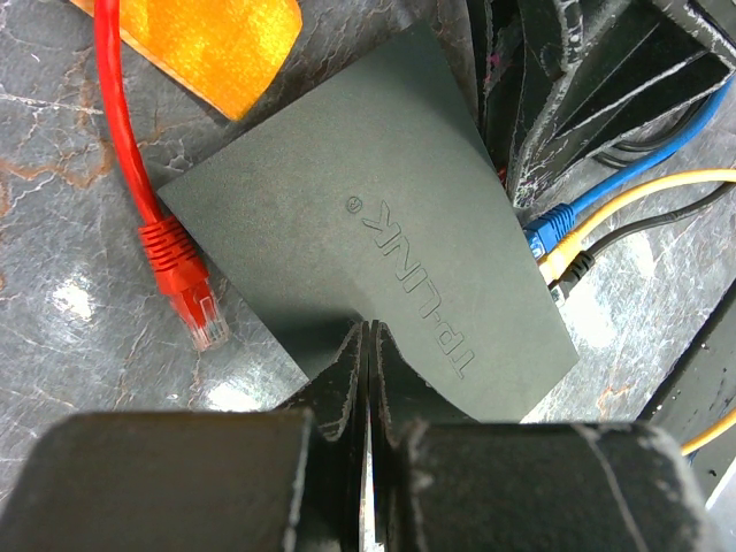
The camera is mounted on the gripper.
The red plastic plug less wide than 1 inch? yes
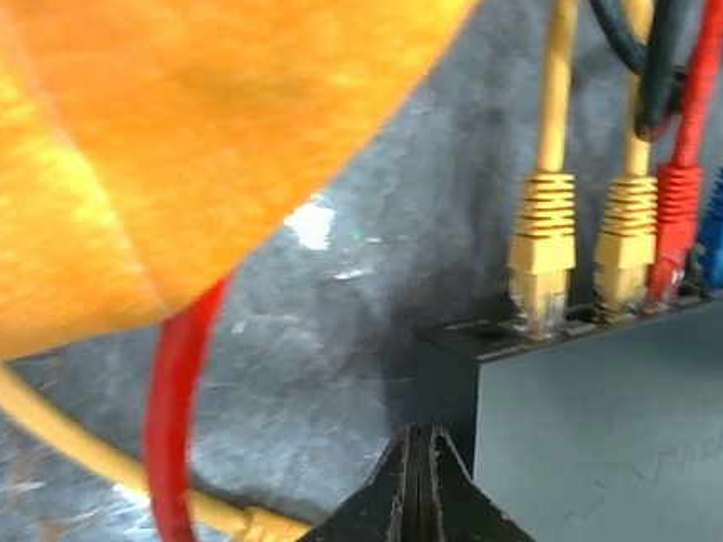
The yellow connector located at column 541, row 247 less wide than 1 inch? yes
